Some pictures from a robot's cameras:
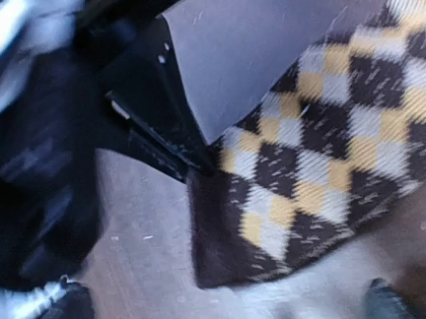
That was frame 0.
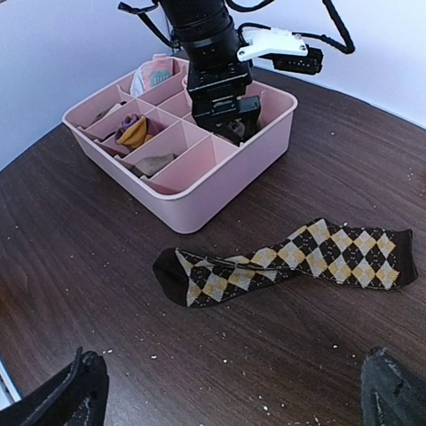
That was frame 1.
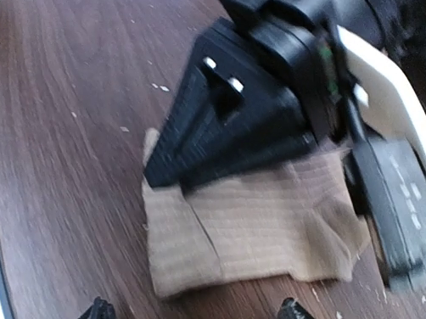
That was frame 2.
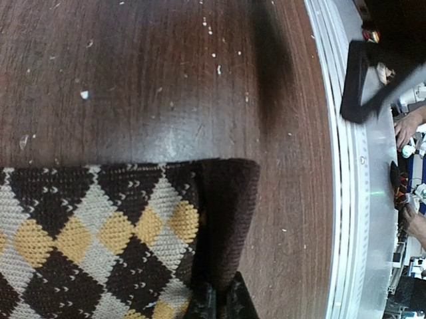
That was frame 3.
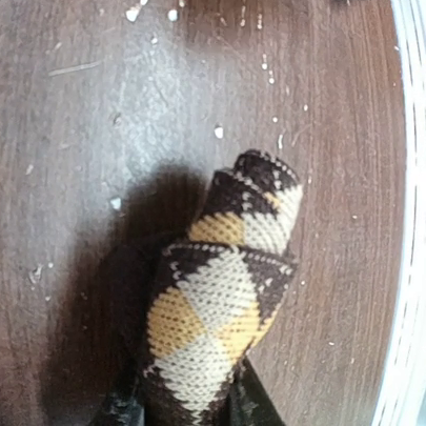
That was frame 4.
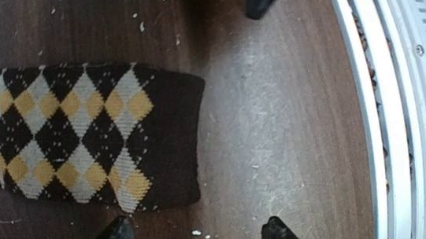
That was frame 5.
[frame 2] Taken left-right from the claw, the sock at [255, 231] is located 34 millimetres right.
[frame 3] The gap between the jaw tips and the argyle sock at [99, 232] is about 58 millimetres.
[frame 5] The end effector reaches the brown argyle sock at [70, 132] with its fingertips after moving 70 millimetres left, 12 millimetres up and 49 millimetres forward.
